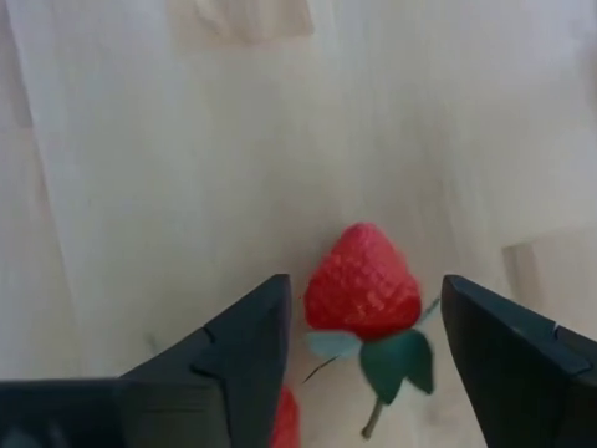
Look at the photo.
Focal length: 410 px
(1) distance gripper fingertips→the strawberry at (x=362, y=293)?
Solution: 0.009 metres
